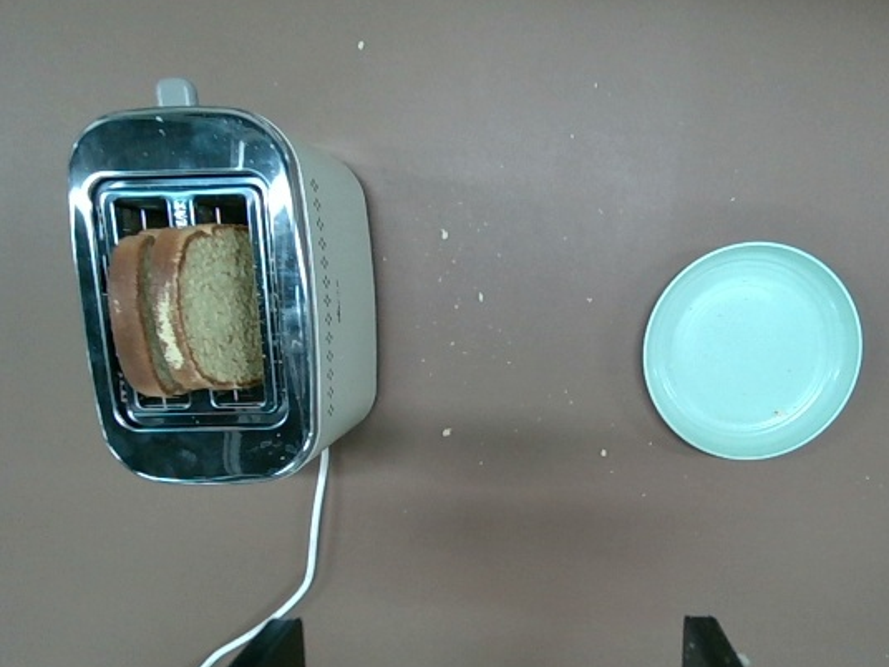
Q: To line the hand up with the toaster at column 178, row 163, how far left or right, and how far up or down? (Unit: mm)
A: 218 millimetres left and 183 millimetres up.
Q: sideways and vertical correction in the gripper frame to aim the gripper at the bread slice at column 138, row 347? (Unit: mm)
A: Move the gripper 228 millimetres left and 67 millimetres up.
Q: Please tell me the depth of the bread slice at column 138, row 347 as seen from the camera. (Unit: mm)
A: Approximately 382 millimetres.
